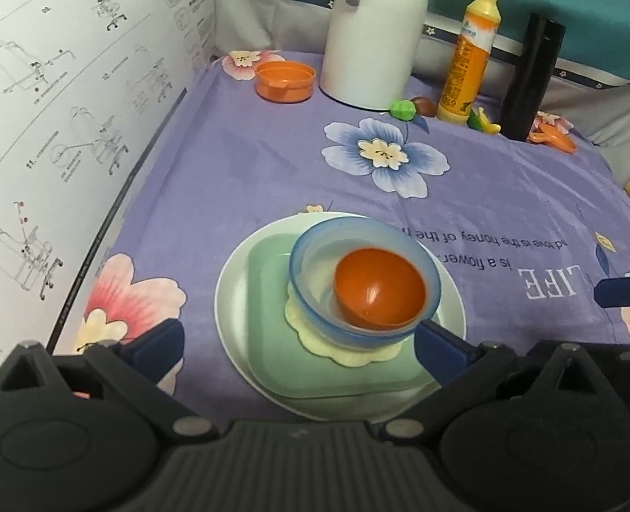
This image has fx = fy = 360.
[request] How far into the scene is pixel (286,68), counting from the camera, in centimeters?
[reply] I'd say 52.3 centimeters.
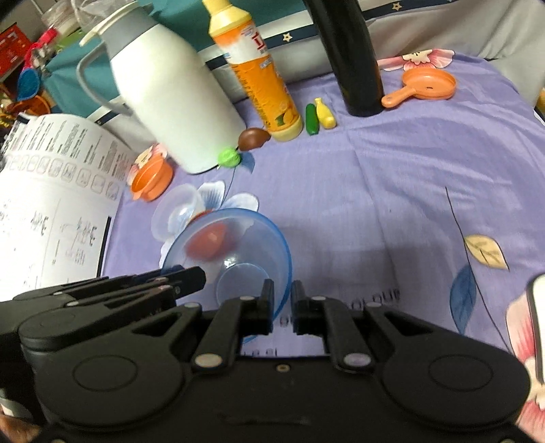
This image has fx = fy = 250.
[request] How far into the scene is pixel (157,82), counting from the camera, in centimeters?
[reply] I'd say 27.8 centimeters.
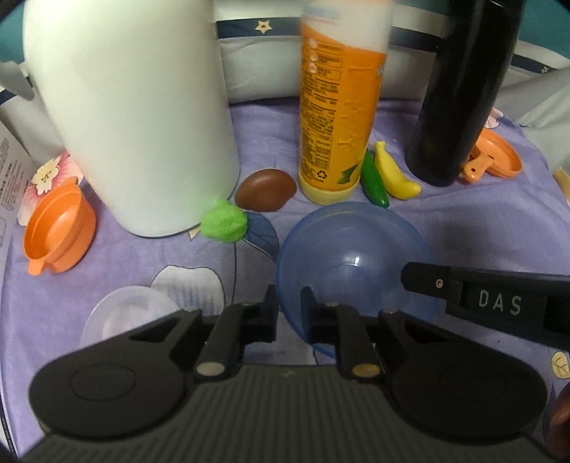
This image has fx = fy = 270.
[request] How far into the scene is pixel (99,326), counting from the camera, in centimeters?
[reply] I'd say 16.7 centimeters.
